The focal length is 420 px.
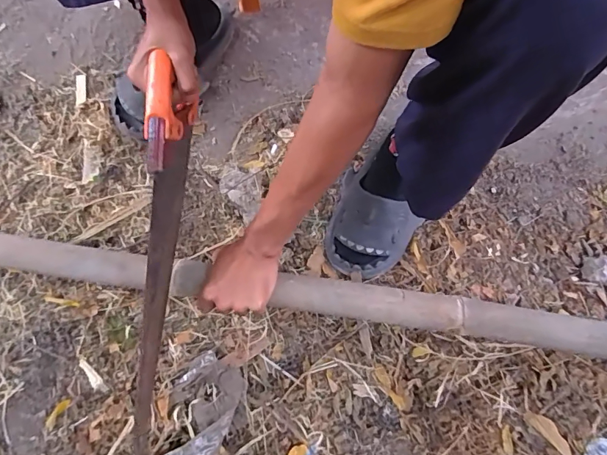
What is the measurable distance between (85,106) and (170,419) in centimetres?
57.4

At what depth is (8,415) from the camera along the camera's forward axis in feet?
2.088

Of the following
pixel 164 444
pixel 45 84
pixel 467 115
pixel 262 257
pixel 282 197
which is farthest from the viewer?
pixel 45 84

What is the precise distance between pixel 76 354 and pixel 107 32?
613 mm

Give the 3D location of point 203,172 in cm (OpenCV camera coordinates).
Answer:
(-18.3, -10.6, 78.3)

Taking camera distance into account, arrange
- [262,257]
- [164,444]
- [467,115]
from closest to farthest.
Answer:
[467,115] → [262,257] → [164,444]

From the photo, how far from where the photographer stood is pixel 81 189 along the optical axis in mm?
753

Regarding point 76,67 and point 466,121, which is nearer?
point 466,121

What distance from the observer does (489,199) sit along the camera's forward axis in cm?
73.8

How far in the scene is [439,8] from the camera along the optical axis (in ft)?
0.847

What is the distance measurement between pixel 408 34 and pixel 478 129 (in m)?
0.133

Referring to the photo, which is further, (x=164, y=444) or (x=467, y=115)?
(x=164, y=444)

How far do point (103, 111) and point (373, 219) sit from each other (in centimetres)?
54.7

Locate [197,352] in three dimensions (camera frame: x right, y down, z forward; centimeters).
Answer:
(-15.8, 18.3, 66.9)

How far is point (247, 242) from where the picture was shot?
0.568m

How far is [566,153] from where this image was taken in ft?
2.444

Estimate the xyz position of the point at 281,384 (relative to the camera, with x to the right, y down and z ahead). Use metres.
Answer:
(-0.032, 0.239, 0.694)

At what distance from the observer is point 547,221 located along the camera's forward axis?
729mm

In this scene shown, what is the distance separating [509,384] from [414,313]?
19.5 cm

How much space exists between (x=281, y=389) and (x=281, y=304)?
0.167 m

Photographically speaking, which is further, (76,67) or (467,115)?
(76,67)

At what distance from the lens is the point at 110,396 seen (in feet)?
2.113

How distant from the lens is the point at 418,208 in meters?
0.554
